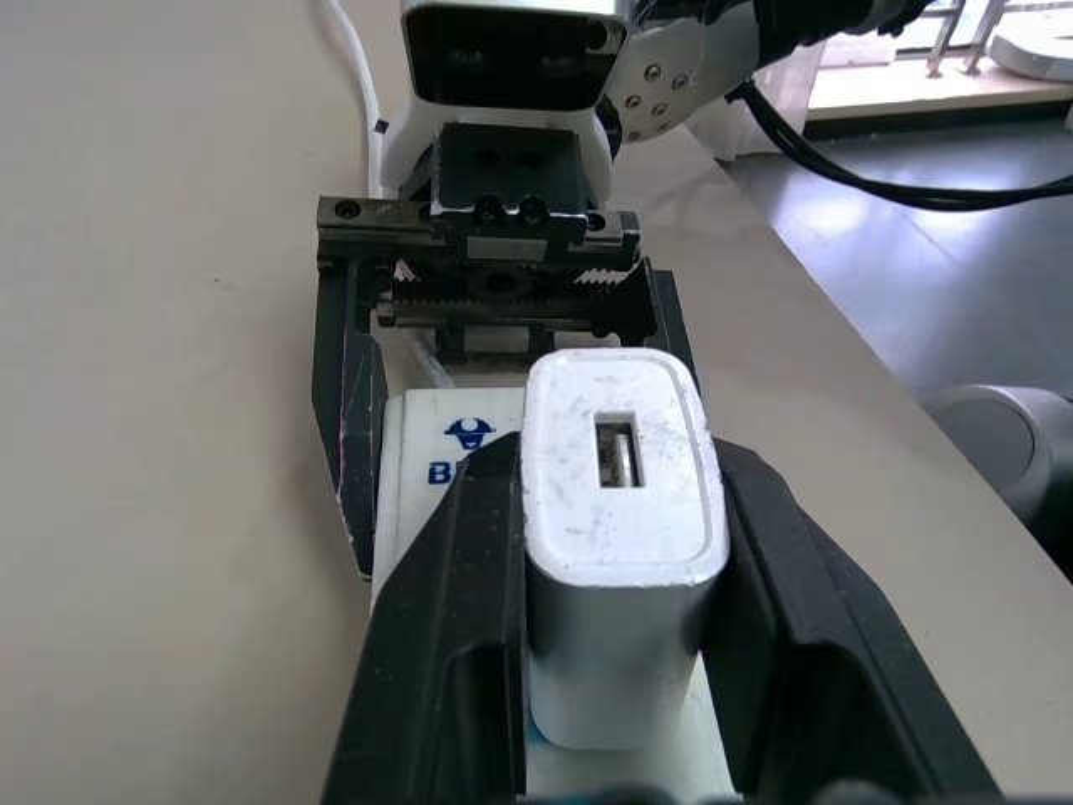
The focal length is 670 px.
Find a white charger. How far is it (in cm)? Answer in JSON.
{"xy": [619, 545], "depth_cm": 7.2}
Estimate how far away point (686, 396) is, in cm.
8.8
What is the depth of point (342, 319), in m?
0.152
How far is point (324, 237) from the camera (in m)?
0.152
